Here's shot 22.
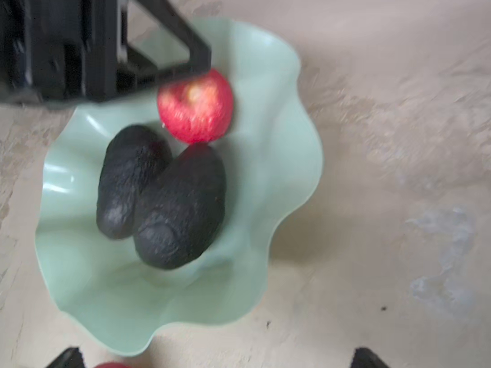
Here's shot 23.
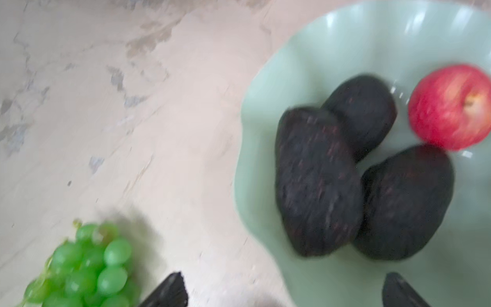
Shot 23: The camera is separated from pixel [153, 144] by 28.3 centimetres.
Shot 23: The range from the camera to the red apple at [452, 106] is 15.7 centimetres.
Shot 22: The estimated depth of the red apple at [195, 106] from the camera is 21.5 centimetres.
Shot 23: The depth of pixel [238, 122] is 26.4 centimetres.
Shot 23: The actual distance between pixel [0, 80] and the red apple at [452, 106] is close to 48.9 centimetres.
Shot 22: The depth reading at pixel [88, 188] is 25.9 centimetres.
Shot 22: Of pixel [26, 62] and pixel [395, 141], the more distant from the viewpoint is pixel [395, 141].
